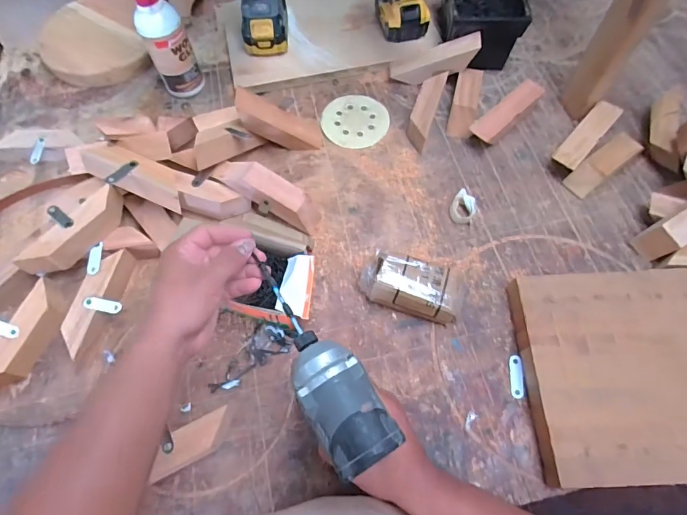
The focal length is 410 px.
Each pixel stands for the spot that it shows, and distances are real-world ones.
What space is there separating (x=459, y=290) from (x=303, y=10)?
2.148 feet

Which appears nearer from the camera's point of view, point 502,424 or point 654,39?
point 502,424

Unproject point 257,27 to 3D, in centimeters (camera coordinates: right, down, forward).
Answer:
(-15.5, -41.4, 74.1)

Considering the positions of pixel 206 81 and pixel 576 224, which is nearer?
pixel 576 224

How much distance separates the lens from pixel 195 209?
636mm

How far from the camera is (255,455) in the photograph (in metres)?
0.516

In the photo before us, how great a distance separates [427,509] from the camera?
0.357 m

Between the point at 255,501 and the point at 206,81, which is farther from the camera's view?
the point at 206,81

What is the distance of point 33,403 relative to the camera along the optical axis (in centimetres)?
54.9

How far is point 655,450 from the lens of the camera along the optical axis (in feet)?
1.552

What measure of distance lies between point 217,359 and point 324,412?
0.988ft

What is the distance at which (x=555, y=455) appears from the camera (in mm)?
473

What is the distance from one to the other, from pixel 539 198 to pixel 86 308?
0.695 metres

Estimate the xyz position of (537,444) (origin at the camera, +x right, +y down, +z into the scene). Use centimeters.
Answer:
(24.1, 23.2, 51.2)

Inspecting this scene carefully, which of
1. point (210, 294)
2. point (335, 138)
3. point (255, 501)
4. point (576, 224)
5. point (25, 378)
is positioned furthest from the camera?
point (335, 138)

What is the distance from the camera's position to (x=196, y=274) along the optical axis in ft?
1.184

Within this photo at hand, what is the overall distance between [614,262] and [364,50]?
576 millimetres

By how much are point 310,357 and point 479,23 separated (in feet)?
2.116

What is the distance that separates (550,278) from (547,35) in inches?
22.18

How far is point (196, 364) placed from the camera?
1.854ft

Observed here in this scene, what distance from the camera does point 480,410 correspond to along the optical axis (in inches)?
20.93

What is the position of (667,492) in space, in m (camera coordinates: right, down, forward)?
(0.957, 0.695, 1.217)

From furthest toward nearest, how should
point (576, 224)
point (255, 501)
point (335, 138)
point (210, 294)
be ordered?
point (335, 138) > point (576, 224) > point (255, 501) > point (210, 294)
